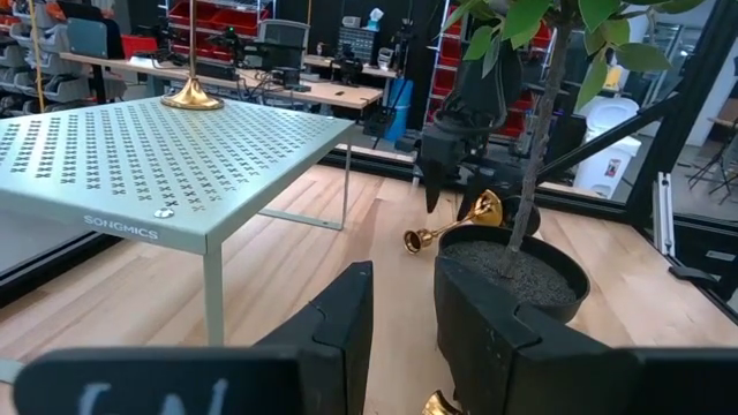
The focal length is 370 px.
<question>Horizontally speaking, is the dark stem located at column 557, row 69 right of the tool tip? (Y/N)</question>
<answer>Y.</answer>
<question>How far away does the dark stem located at column 557, row 69 sit from the point where this was shot?</question>
<answer>24.7 cm.</answer>
